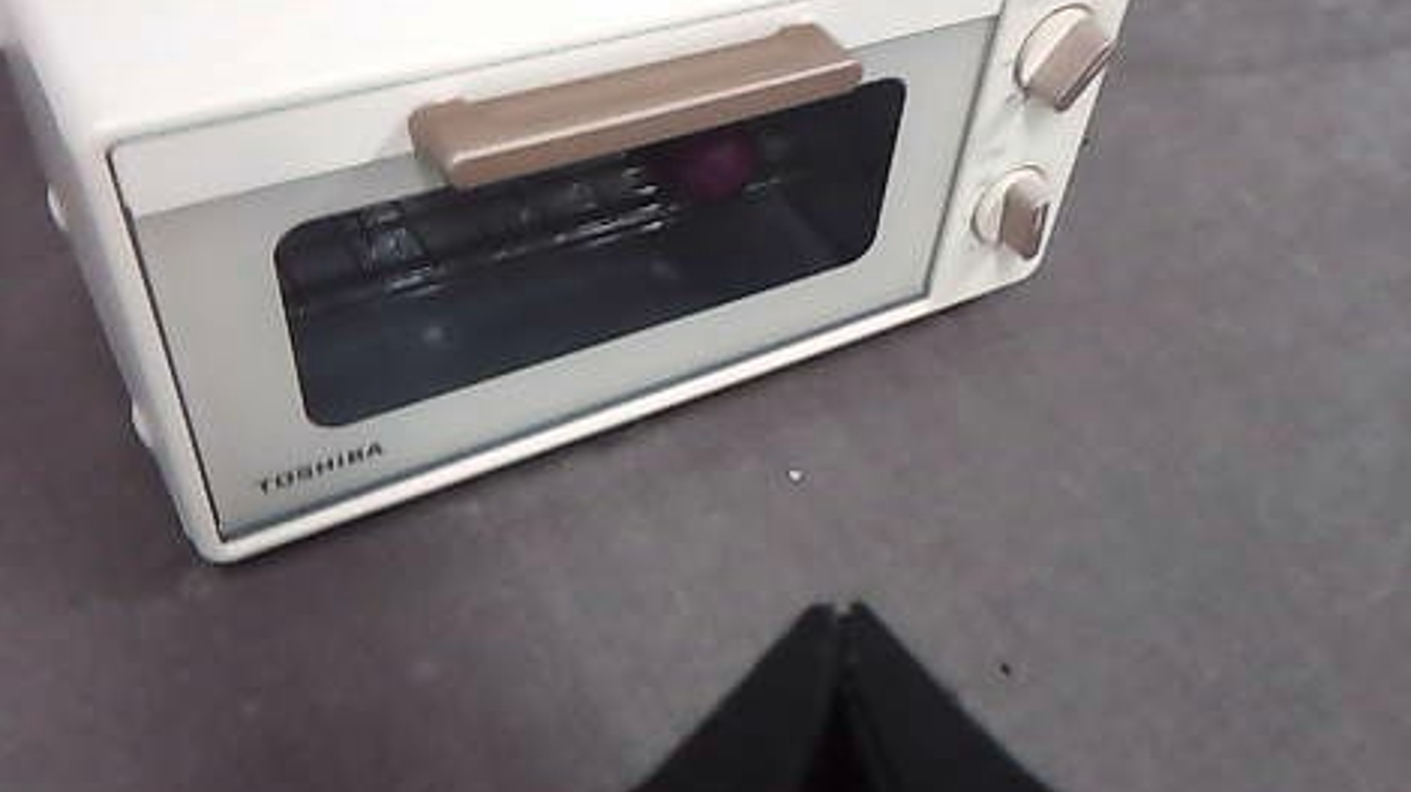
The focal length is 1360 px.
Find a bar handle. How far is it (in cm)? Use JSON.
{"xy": [544, 127], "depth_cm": 37.8}
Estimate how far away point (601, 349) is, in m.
0.496
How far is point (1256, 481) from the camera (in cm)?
58.5
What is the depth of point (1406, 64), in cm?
85.0
